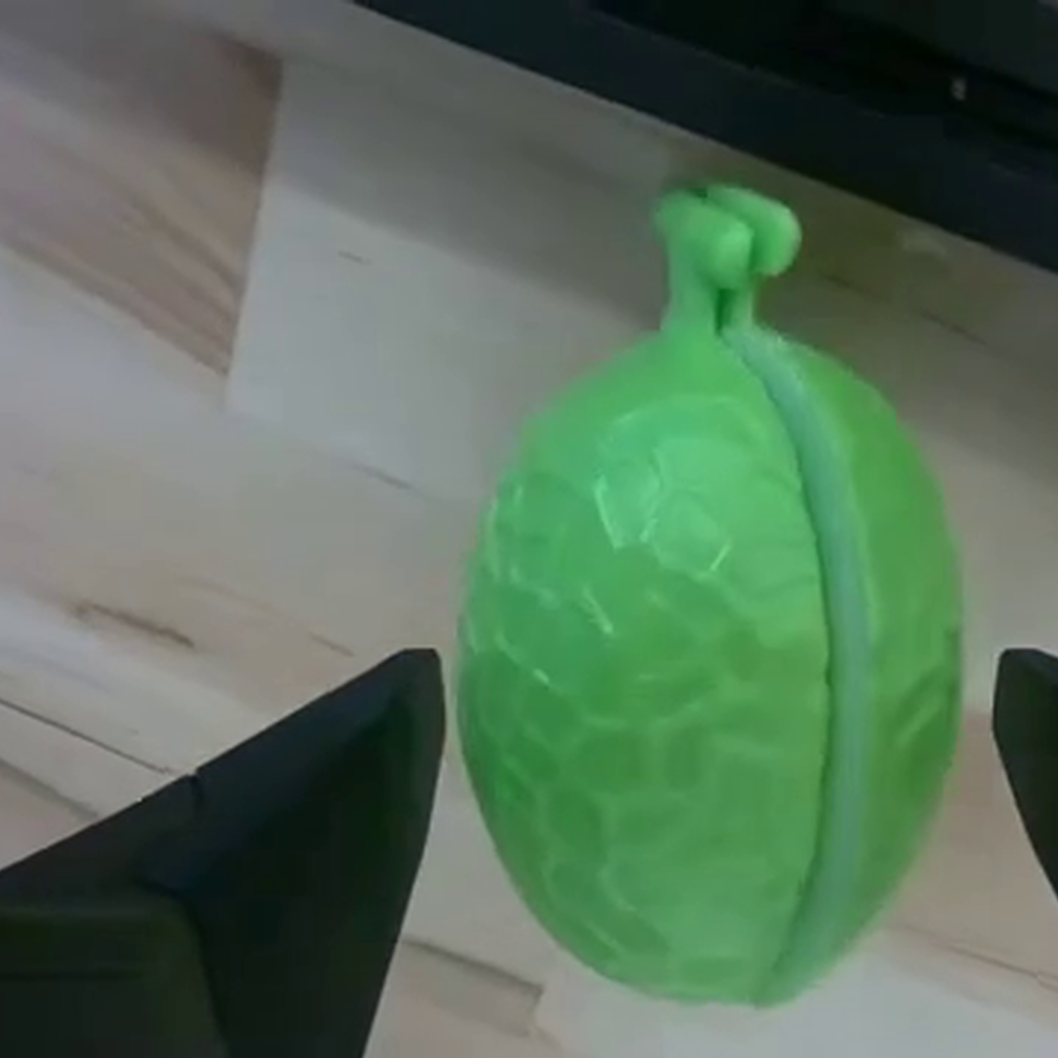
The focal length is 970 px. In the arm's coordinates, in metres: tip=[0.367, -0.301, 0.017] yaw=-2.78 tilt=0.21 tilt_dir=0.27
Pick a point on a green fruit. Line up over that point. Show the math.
Green fruit: pixel (717, 708)
Spot straight below the gripper: (748, 690)
Offset right in the picture ≈ -0.001 m
Offset up in the picture ≈ 0.010 m
Picture right, in the arm's axes = (cos(yaw), sin(yaw)) = (cos(-2.78), sin(-2.78)) = (-0.935, -0.354)
Picture up, in the arm's axes = (-sin(yaw), cos(yaw)) = (0.354, -0.935)
Move = offset right × picture right + offset up × picture up = -0.001 × (-0.935, -0.354) + 0.010 × (0.354, -0.935) = (0.004, -0.009) m
New position = tip + move = (0.367, -0.301) + (0.004, -0.009) = (0.371, -0.310) m
Distance to move = √(0.004² + (-0.009)²) = 0.010 m
Lined up before moving (within 0.02 m)? 0.010 < 0.02, so yes
